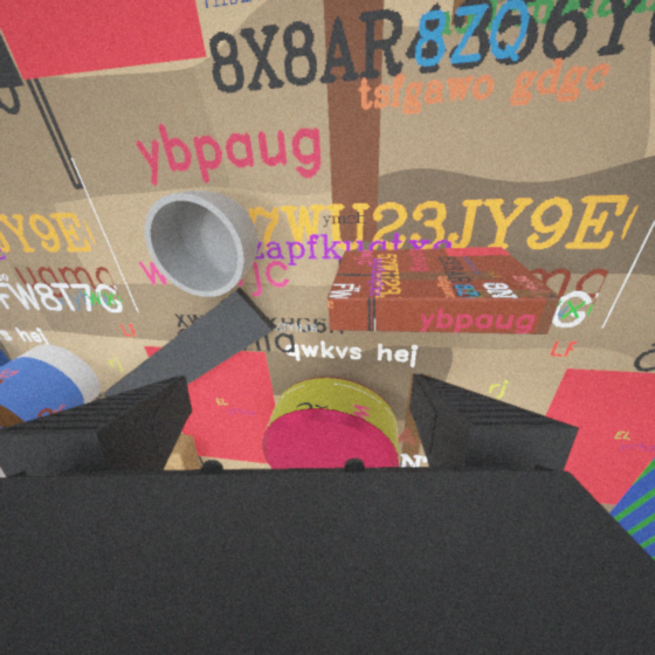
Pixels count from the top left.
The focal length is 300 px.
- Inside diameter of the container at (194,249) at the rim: 0.040 m
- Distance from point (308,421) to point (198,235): 0.112 m
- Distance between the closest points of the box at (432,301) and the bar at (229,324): 0.053 m
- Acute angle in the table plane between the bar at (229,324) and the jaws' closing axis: 37 deg
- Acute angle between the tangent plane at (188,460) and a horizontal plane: 89 deg
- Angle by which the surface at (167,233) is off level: 85 deg
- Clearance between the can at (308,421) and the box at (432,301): 0.065 m
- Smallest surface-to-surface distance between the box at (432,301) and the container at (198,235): 0.042 m
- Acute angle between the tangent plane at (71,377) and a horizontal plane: 89 deg
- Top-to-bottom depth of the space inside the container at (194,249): 0.021 m
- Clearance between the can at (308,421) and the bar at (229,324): 0.038 m
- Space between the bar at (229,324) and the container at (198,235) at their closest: 0.007 m
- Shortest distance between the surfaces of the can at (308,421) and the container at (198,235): 0.074 m
